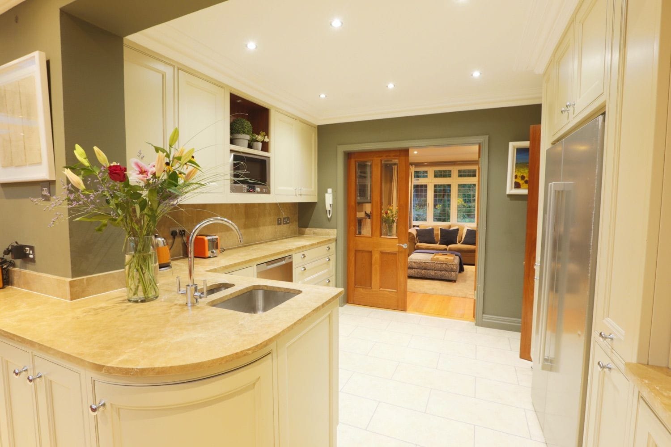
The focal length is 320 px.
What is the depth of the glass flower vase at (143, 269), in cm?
151.9
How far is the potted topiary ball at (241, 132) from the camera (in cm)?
303.3
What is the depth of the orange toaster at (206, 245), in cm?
280.5
